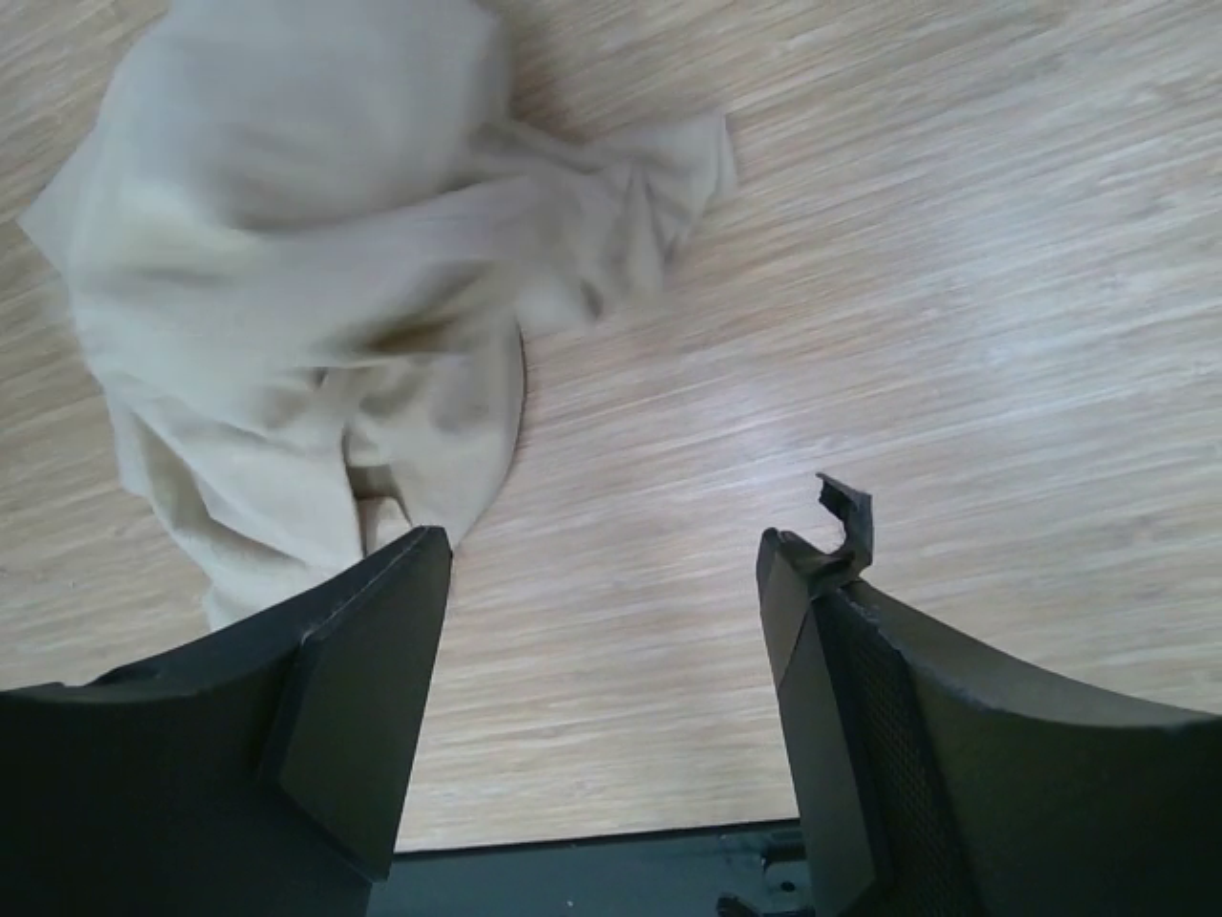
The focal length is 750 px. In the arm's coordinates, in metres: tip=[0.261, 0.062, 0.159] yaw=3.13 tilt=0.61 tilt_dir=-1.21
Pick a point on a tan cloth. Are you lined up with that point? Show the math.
Tan cloth: pixel (308, 230)
Going straight down, the gripper lands at: (701, 391)
Gap right in the picture: about -0.124 m
Gap up in the picture: about 0.058 m
Picture right, in the arm's axes = (cos(yaw), sin(yaw)) = (cos(3.13), sin(3.13)) = (-1.000, 0.012)
Picture up, in the arm's axes = (-sin(yaw), cos(yaw)) = (-0.012, -1.000)
Move = gap right * picture right + gap up * picture up = -0.124 * (-1.000, 0.012) + 0.058 * (-0.012, -1.000) = (0.123, -0.059) m
Target = tip + move = (0.261, 0.062) + (0.123, -0.059) = (0.384, 0.003) m
Distance to move = sqrt(0.123^2 + (-0.059)^2) = 0.136 m
Lined up (within 0.02 m)? 0.136 >= 0.02, so no
